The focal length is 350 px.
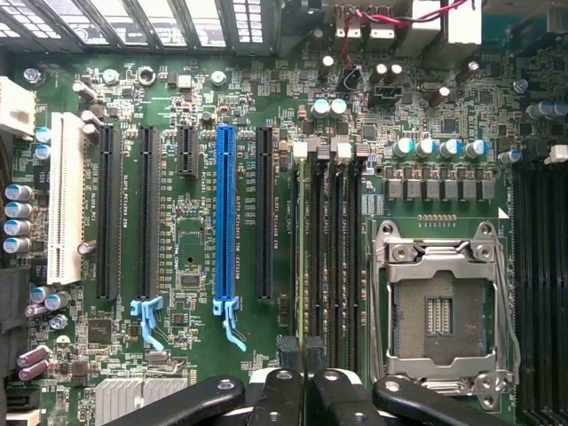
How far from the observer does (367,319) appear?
0.626 feet

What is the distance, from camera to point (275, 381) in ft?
0.315

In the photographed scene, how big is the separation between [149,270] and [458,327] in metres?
0.170

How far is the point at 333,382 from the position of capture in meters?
0.097

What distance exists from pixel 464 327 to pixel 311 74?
0.165 meters

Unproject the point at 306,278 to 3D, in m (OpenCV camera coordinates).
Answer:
(0.013, 0.033, 0.190)

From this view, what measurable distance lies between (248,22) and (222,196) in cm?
8.5

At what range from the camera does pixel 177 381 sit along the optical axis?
185 millimetres

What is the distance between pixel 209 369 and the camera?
0.618 feet

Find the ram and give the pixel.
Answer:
(303, 249)

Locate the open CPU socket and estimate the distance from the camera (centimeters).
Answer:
(440, 311), 19.3 centimeters

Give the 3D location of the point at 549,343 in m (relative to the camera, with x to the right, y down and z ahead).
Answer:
(0.149, 0.070, 0.193)

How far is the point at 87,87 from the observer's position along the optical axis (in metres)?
0.184

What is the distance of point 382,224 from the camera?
193mm

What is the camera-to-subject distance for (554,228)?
196 millimetres

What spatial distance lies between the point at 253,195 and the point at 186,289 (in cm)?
6.3
